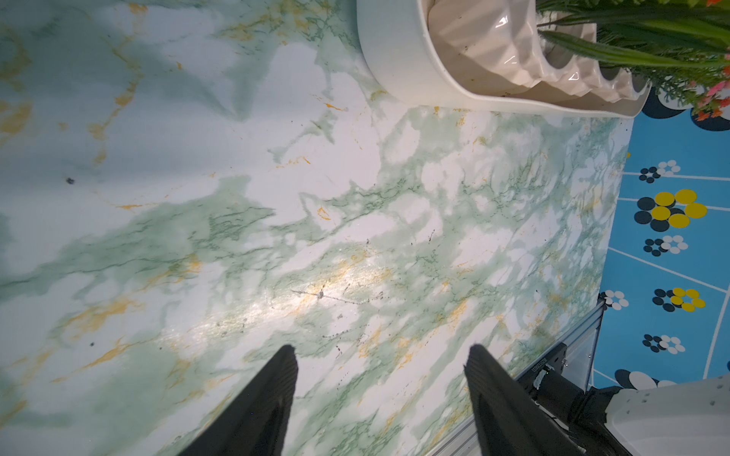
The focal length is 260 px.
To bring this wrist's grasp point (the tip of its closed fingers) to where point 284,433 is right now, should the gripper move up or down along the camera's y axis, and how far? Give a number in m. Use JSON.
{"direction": "down", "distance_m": 0.019}

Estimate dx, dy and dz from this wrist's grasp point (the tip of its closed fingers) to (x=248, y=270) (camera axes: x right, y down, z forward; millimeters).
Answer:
(-86, -15, 75)

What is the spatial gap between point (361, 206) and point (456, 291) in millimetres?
171

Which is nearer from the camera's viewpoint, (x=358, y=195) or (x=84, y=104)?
(x=84, y=104)

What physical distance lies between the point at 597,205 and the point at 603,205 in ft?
0.118

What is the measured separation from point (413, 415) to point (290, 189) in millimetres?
293

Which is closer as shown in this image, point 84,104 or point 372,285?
point 84,104

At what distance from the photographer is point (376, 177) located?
21.1 centimetres

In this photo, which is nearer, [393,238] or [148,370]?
[148,370]

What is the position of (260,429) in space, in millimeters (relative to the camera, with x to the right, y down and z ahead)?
(-32, 55, 70)

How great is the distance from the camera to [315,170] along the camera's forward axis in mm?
182

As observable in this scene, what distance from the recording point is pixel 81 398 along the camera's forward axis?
0.136 metres

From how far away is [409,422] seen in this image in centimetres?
30.3

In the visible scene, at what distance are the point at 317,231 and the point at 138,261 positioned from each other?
101mm

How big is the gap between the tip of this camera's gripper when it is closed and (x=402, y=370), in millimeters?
214

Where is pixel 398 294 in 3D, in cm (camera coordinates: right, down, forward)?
(2.3, 7.4, 25.2)

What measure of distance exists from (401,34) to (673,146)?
0.714 metres

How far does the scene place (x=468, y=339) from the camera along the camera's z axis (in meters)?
0.339

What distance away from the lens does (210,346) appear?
0.166 meters

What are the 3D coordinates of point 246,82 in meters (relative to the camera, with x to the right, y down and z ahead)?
(-0.076, -0.072, 0.149)

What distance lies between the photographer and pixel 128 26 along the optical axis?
119 millimetres

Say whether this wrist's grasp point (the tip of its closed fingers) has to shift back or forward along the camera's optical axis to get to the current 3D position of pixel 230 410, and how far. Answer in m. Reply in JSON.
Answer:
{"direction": "back", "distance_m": 0.032}

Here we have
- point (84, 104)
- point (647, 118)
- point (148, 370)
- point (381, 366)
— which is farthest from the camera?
point (647, 118)

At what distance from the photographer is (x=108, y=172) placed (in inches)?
4.93

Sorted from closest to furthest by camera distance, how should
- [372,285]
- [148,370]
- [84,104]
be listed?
[84,104] < [148,370] < [372,285]

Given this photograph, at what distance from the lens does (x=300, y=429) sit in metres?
0.219

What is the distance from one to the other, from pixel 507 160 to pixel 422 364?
0.807 feet
